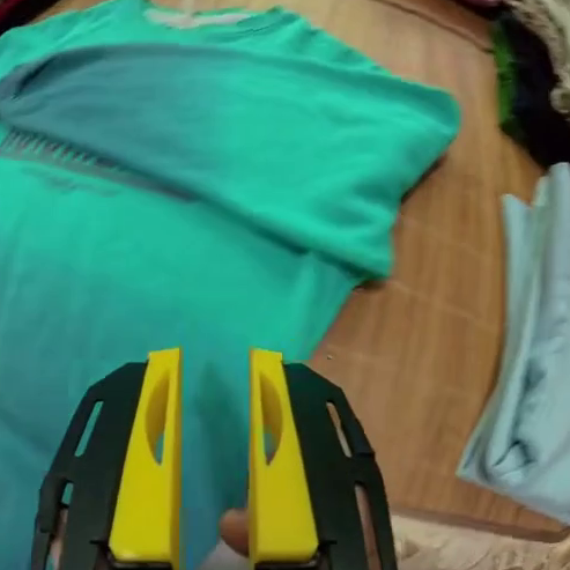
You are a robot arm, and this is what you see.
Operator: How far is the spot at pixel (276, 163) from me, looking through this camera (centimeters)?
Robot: 37.4 centimeters.
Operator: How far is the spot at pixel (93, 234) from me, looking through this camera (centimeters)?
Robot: 33.6 centimeters.
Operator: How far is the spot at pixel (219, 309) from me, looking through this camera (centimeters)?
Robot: 32.4 centimeters.
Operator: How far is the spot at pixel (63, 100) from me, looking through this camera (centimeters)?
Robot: 38.8 centimeters.
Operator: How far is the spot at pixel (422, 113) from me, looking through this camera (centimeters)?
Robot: 40.5 centimeters.
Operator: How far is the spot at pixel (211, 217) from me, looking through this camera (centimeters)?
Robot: 36.0 centimeters.
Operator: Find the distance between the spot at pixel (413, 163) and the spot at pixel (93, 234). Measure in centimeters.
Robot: 38.8 centimeters.
